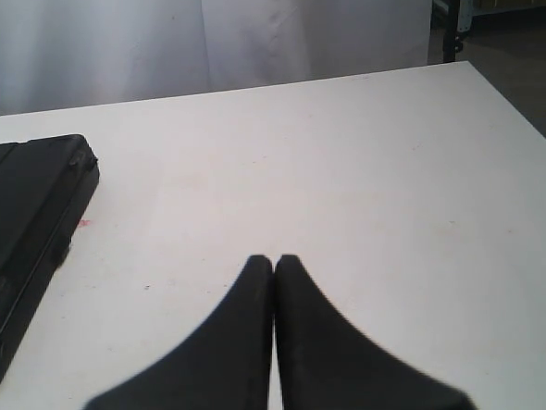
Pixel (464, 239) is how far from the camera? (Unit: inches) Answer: 14.9
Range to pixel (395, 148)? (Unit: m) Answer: 0.499
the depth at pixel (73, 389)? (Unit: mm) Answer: 306
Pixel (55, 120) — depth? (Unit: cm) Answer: 65.2
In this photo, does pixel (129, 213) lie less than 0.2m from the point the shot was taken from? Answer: no
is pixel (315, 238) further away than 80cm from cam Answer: no
